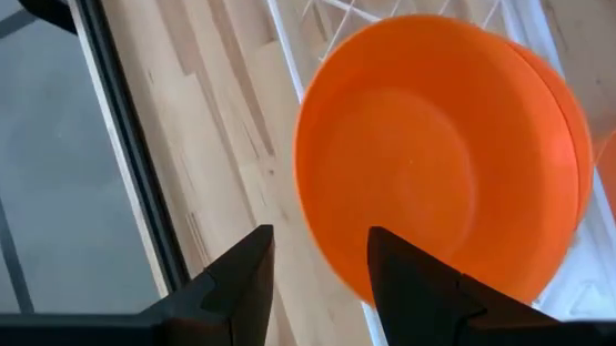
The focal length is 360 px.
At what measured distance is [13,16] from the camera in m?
1.441

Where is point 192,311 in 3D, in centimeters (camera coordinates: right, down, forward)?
(-1.9, 2.2, 5.7)

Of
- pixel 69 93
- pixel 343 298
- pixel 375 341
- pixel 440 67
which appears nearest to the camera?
pixel 440 67

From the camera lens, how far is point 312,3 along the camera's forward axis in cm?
36.8

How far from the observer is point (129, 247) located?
4.379 feet

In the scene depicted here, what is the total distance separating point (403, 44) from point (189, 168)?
295 millimetres

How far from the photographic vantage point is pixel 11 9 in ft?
4.738

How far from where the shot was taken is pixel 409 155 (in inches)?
7.08

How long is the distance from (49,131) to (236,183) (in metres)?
1.418

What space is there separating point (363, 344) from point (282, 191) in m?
0.176

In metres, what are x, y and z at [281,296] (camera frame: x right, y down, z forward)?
(-0.028, 0.131, 0.376)

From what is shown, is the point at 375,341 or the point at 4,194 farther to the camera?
the point at 4,194

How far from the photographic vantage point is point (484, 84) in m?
0.164

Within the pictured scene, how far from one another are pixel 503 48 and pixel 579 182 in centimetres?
6.3

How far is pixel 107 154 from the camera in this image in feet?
4.412

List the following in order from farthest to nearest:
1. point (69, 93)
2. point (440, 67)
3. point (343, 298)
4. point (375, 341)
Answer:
point (69, 93)
point (343, 298)
point (375, 341)
point (440, 67)

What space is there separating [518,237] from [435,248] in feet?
0.116

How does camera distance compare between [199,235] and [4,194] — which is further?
[4,194]

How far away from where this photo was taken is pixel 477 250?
169 millimetres

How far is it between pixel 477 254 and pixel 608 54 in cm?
27.3

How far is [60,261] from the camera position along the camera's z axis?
1402 mm

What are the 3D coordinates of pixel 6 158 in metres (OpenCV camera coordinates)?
(-1.273, -0.064, 1.452)
